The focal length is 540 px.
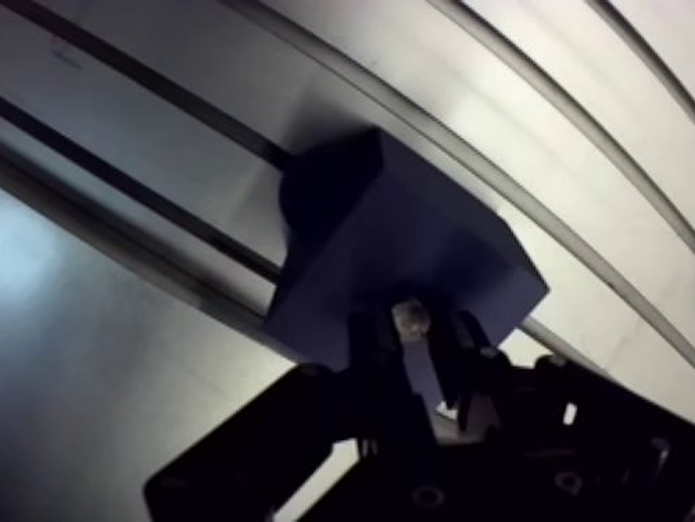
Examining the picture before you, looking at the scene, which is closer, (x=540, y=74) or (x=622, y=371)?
(x=540, y=74)

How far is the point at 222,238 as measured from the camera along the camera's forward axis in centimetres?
25.5

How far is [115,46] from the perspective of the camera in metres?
0.205

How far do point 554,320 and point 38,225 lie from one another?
0.273m

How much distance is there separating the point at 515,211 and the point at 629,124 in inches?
2.96

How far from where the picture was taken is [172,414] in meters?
0.280

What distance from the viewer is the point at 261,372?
26.9cm

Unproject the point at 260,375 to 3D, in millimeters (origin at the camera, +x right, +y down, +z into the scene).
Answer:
(-45, 59, 270)

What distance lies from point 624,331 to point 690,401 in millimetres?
107

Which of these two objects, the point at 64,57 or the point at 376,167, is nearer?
the point at 376,167

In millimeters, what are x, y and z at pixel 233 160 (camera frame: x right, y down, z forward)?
(-51, -45, 232)

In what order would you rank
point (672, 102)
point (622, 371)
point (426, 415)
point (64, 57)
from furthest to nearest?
point (622, 371), point (672, 102), point (64, 57), point (426, 415)

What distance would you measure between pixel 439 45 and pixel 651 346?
22.2cm

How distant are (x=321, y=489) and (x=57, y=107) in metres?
0.266

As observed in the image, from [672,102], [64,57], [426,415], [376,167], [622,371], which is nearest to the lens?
[426,415]

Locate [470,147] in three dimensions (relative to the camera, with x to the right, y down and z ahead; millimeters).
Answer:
(58, -53, 241)

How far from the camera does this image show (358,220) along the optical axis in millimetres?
173

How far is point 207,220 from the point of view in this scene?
243 mm

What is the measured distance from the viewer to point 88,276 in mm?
240

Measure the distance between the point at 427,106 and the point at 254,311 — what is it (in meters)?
0.131

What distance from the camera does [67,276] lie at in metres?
0.239

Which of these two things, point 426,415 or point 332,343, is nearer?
point 426,415

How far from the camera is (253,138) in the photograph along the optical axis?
23.3 cm
